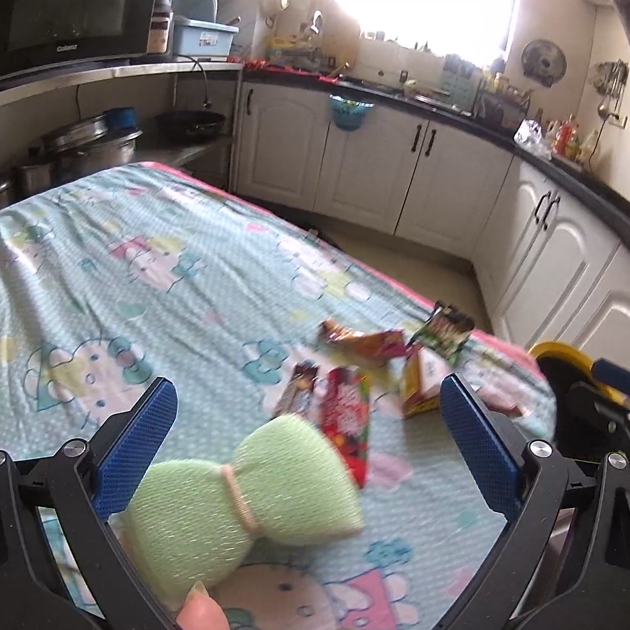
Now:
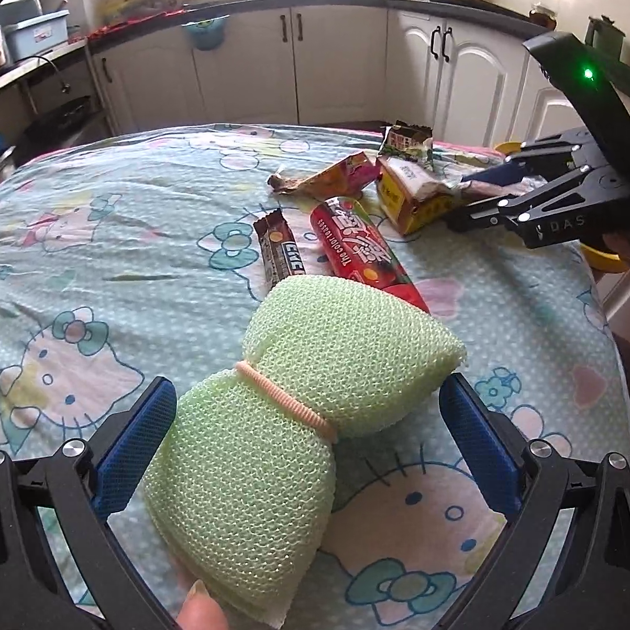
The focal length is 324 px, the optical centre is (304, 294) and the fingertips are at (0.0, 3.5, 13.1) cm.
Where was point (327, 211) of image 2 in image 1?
[343, 377]
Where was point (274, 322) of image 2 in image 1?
[258, 450]
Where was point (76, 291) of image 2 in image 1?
[139, 327]
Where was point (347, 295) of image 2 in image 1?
[310, 455]
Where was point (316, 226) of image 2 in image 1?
[329, 382]
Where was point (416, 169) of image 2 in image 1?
[439, 367]
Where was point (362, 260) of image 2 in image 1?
[338, 429]
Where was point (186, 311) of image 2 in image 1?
[210, 394]
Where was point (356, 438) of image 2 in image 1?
[271, 539]
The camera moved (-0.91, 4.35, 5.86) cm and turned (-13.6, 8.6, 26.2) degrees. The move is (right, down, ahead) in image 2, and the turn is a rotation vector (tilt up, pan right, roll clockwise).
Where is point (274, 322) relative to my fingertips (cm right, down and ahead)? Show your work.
Same point in image 1: (258, 450)
Lens distortion: too large to triangulate
Depth ≈ 11.6 cm
Right of the camera = (x - centre x) × depth / focal length = (274 - 304) × 11.6 / 324 = -1.1 cm
Down from the camera = (y - centre y) × depth / focal length = (322 - 294) × 11.6 / 324 = 1.0 cm
From the fingertips = (right, down, depth) - fingertips = (-1.1, 1.0, 11.6) - (0.0, 3.5, 13.1) = (-1.1, -2.5, -1.5) cm
Would closing now pinch that exact spot? no
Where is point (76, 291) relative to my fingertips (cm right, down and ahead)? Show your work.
Same point in image 1: (139, 327)
Lens distortion: too large to triangulate
Depth ≈ 18.4 cm
Right of the camera ≈ -15.8 cm
Down from the camera ≈ -0.2 cm
From the fingertips = (right, down, depth) - fingertips = (-15.8, -0.2, 18.4) - (0.0, 3.5, 13.1) = (-15.8, -3.7, 5.3) cm
Would closing now pinch that exact spot? no
